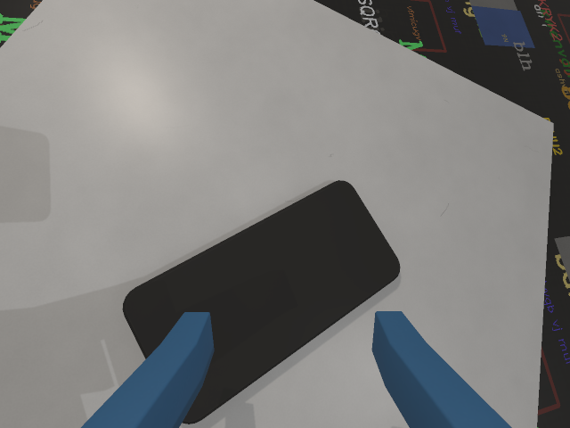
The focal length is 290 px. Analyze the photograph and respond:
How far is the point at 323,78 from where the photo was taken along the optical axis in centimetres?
20.3

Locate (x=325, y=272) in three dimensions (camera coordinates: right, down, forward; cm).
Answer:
(2.3, 3.3, 15.9)

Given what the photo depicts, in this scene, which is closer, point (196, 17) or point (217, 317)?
point (217, 317)

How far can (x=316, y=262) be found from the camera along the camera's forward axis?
0.160m

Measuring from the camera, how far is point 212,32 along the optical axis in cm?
19.2

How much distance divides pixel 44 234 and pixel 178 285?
0.071m

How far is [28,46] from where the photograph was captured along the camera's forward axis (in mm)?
162

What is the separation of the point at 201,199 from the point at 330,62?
0.449ft

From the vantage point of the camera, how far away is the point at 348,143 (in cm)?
19.4

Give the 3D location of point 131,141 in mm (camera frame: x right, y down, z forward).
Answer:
(-87, -41, 162)

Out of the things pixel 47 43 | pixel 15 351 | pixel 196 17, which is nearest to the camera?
pixel 15 351

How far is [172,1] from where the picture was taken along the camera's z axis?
0.191 meters

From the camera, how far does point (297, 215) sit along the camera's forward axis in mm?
164

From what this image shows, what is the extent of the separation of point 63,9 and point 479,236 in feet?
0.996

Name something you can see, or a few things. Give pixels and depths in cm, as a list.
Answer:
- phone (268, 289): 15.0 cm

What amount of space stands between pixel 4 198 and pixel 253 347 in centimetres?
14.3

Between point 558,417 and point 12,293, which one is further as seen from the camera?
point 558,417

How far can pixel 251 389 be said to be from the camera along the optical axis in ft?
0.474
